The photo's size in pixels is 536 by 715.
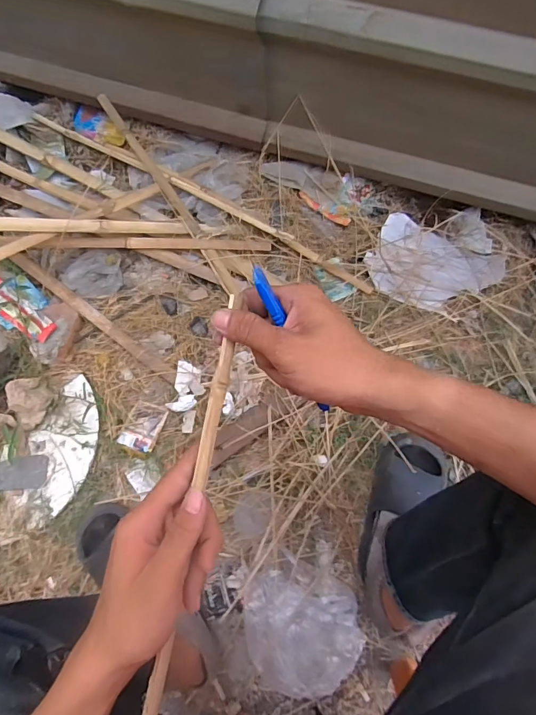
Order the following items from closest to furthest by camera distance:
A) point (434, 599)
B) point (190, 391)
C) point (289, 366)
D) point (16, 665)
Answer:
point (289, 366) < point (16, 665) < point (434, 599) < point (190, 391)

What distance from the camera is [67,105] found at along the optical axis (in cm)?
102.2

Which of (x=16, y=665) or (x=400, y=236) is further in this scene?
(x=400, y=236)

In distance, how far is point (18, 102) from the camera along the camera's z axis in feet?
3.310

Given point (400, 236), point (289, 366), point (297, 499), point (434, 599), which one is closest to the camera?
point (289, 366)

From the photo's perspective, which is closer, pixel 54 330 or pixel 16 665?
pixel 16 665

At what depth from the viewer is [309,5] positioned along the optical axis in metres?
0.677

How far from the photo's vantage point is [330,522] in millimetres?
771

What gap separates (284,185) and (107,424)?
645 mm

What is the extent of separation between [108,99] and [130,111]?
0.052m

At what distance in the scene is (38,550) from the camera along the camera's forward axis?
2.385 ft

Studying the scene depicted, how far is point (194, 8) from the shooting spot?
724mm

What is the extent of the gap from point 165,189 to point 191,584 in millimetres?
829

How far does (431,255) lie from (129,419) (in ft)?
2.410

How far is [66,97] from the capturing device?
1015 millimetres

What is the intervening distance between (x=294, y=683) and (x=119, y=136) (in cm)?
116.0

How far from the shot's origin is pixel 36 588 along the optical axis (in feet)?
2.386

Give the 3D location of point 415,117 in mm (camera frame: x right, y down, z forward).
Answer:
(300, -488, 843)

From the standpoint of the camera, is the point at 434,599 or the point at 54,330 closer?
the point at 434,599

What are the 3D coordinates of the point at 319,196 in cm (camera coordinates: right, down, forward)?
(11.9, -36.9, 95.0)

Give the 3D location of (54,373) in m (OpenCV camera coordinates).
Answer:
(-0.425, 0.031, 0.817)

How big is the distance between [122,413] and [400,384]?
665mm

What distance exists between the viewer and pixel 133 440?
2.639ft
